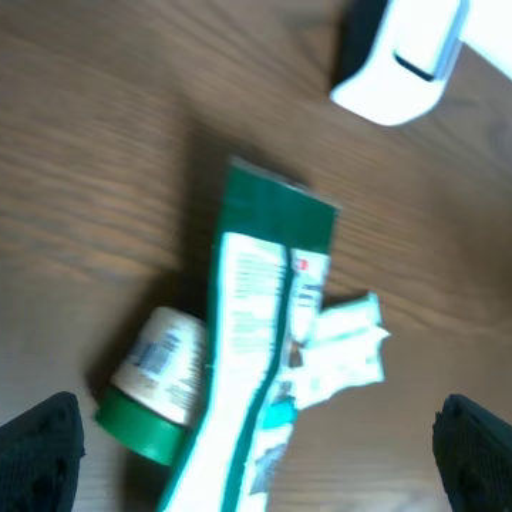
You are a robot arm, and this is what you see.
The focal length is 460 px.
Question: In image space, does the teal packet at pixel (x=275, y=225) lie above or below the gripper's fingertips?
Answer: Above.

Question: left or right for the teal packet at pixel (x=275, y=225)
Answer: Right.

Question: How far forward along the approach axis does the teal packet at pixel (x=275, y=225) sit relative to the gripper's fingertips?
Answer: 213 millimeters.

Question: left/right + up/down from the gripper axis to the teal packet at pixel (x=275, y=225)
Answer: 13 millimeters right; 44 millimeters down.

